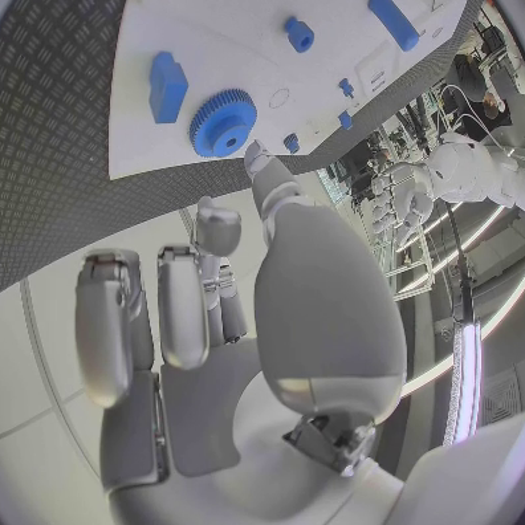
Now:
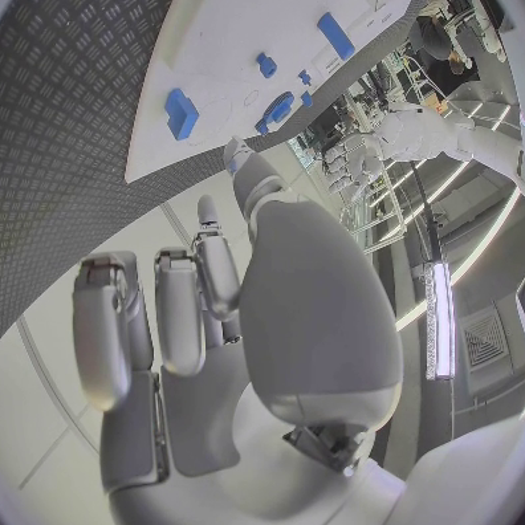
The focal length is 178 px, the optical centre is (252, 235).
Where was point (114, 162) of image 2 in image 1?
[93, 150]
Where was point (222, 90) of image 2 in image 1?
[237, 74]
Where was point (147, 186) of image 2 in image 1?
[144, 189]
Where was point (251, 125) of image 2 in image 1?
[279, 138]
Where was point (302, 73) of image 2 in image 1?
[344, 82]
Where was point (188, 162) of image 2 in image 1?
[198, 170]
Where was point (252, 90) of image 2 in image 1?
[280, 87]
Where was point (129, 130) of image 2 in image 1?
[105, 108]
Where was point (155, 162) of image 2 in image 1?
[149, 159]
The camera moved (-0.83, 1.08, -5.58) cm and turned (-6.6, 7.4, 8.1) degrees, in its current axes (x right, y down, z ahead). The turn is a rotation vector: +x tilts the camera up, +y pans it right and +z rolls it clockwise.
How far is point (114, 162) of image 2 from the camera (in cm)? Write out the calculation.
Match in image 1: (93, 150)
Lens distortion: too large to triangulate
Depth ≈ 12.5 cm
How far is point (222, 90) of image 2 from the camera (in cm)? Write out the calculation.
Match in image 1: (237, 74)
Lens distortion: too large to triangulate
Depth ≈ 15.0 cm
